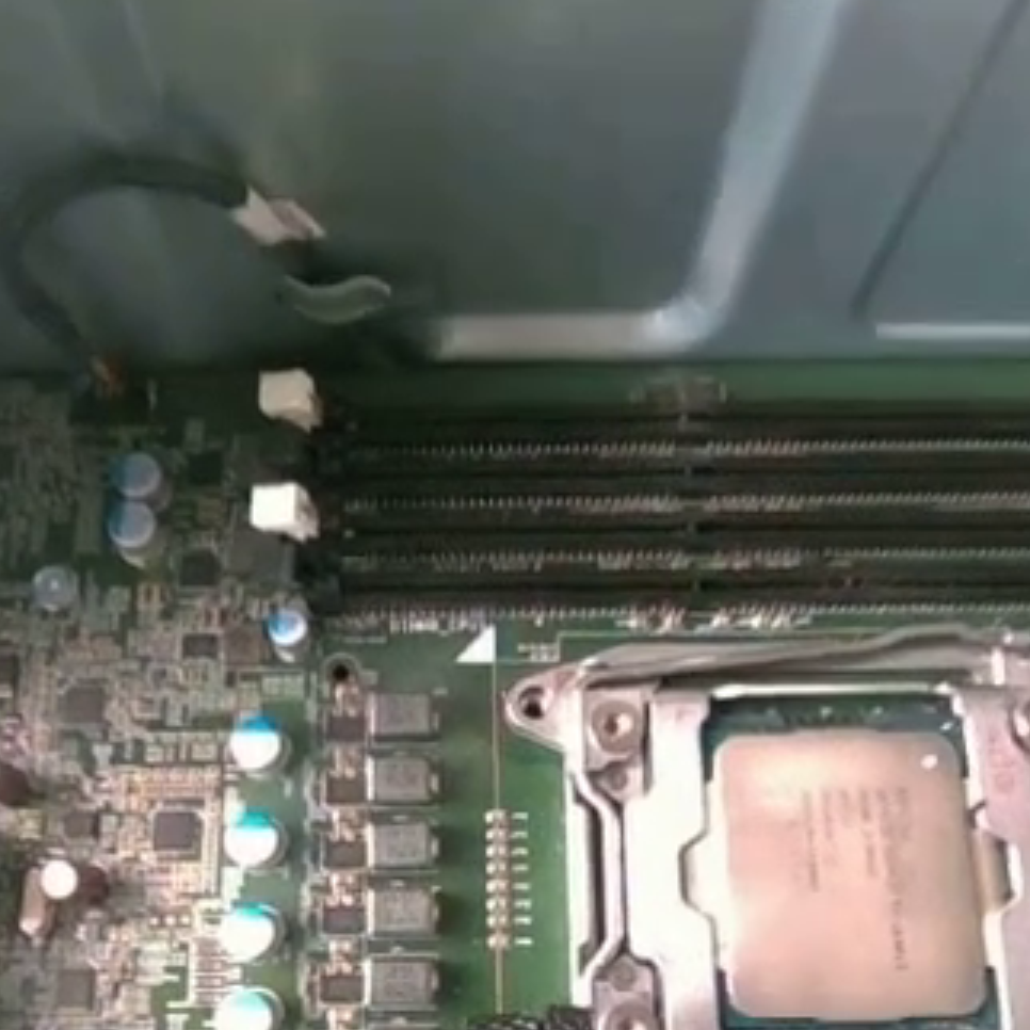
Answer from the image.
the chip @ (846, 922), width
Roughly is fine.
4 cm
